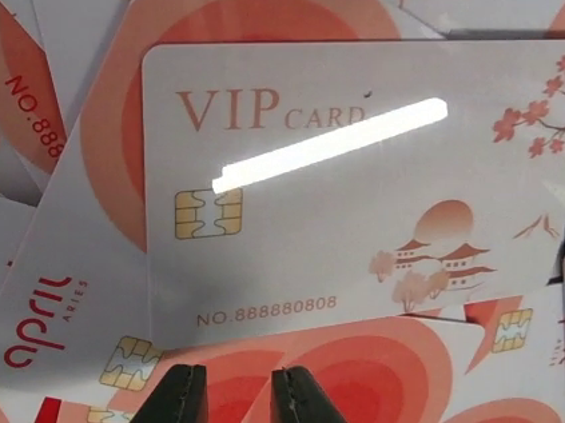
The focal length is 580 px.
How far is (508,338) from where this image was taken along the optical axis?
0.138 metres

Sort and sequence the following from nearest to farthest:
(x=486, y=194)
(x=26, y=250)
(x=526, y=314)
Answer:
(x=26, y=250) → (x=486, y=194) → (x=526, y=314)

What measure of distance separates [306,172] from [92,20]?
0.042m

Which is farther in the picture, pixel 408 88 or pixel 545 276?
pixel 545 276

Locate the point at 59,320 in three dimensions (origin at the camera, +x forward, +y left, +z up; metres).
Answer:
(0.096, 0.038, -0.019)

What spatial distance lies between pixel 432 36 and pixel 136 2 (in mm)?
48

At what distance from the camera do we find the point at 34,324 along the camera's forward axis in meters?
0.095

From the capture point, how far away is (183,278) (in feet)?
0.328

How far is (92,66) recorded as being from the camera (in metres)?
0.080

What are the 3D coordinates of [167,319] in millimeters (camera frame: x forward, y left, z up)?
(103, 21, -19)

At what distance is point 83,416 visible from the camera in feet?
0.353

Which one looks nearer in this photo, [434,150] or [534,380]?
[434,150]

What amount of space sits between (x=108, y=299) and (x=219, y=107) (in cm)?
3.8

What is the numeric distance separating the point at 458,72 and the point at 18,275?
8.1 centimetres

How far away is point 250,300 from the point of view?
0.107 meters

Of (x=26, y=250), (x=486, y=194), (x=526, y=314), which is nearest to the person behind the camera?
(x=26, y=250)

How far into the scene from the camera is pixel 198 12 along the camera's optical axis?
0.081 metres

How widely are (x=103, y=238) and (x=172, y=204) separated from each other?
13mm

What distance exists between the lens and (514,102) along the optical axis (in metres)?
0.107

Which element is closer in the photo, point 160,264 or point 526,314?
point 160,264

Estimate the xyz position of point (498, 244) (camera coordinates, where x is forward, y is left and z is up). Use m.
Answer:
(0.122, -0.043, -0.007)

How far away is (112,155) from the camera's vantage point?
0.086 metres

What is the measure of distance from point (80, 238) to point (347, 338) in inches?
2.28
